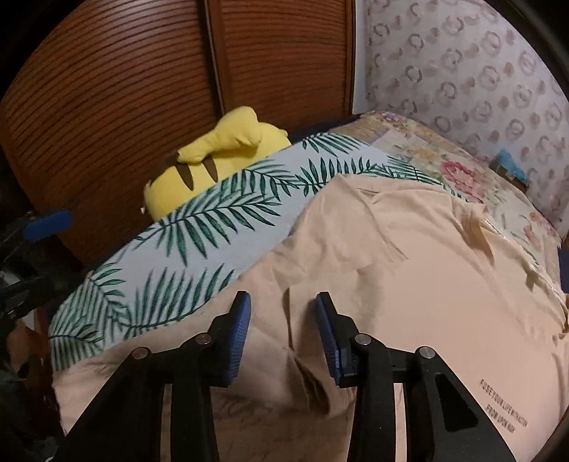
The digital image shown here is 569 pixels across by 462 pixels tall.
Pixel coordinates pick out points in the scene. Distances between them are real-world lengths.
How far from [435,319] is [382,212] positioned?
11.0cm

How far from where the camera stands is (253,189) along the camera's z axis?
22.3 centimetres

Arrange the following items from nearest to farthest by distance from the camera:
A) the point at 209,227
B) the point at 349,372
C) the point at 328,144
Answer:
the point at 349,372, the point at 209,227, the point at 328,144

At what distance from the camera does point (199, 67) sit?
0.47 m

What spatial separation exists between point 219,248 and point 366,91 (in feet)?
6.84

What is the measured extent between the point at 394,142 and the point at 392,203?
80.9cm

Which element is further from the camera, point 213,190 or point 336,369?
point 213,190

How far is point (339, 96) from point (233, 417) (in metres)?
1.19

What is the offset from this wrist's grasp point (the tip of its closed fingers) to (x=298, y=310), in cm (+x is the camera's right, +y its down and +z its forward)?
(0.8, 0.6, 0.4)

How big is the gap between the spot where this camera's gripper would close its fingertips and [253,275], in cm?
3.3

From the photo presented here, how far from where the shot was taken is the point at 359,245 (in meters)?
0.17

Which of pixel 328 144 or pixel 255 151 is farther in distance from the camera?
pixel 255 151

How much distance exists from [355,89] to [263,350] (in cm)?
206.9

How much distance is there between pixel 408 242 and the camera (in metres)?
0.17

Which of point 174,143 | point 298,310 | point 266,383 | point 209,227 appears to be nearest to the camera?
point 266,383

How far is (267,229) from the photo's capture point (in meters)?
0.19

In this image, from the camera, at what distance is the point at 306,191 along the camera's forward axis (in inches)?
8.57

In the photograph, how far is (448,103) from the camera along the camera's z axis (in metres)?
1.07

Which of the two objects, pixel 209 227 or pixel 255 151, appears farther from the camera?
pixel 255 151

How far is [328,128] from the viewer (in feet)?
2.65

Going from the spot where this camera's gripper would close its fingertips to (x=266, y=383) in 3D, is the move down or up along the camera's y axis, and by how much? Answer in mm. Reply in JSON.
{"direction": "down", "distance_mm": 43}

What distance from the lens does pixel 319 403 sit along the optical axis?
9.9 centimetres

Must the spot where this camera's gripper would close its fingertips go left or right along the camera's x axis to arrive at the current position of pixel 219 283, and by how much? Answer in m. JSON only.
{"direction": "left", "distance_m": 0.048}

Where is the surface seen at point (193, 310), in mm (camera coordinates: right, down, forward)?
(-63, 48, 141)

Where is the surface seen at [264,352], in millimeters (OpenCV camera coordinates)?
(-11, 63, 116)

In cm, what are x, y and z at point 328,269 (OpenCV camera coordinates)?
(3.2, 2.0, 15.6)

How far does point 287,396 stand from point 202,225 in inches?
6.16
